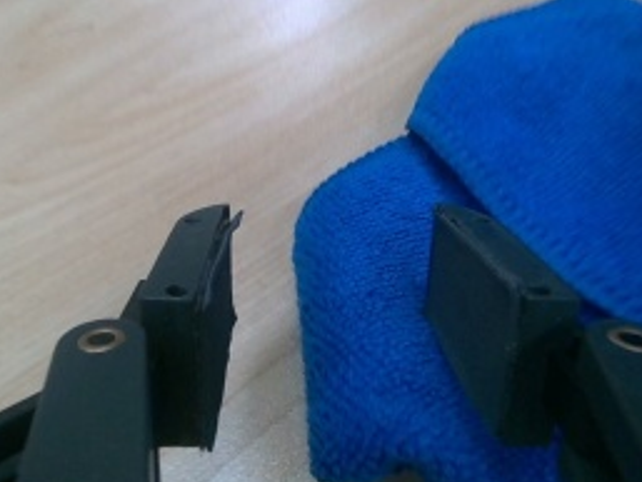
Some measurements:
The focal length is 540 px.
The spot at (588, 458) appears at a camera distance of 3 inches.
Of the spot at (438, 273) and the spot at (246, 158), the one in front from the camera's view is the spot at (438, 273).
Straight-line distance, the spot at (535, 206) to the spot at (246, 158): 3 inches.
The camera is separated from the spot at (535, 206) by 5 inches.
